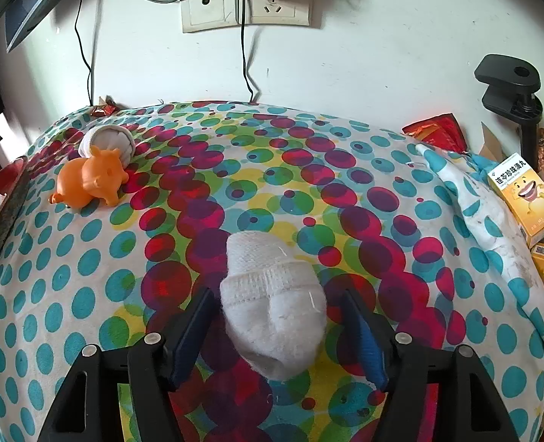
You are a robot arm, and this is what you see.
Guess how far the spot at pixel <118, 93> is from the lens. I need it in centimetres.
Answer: It's 32.6 cm away.
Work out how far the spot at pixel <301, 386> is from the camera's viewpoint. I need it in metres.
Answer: Around 0.092 m.
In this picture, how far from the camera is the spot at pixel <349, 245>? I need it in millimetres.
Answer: Its depth is about 145 mm.
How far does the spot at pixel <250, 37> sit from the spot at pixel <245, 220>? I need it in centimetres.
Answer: Straight line: 23.7 cm.
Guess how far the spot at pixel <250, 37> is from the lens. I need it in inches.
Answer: Roughly 8.8 in from the viewpoint.
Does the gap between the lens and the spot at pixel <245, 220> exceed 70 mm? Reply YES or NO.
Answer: YES
